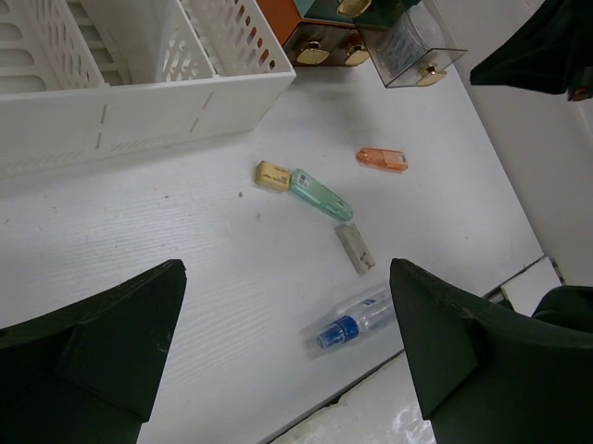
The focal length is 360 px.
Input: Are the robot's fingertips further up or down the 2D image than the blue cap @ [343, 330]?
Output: up
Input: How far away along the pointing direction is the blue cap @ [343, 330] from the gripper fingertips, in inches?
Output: 2.2
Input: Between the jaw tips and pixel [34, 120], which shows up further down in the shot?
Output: the jaw tips
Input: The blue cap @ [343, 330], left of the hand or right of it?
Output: right
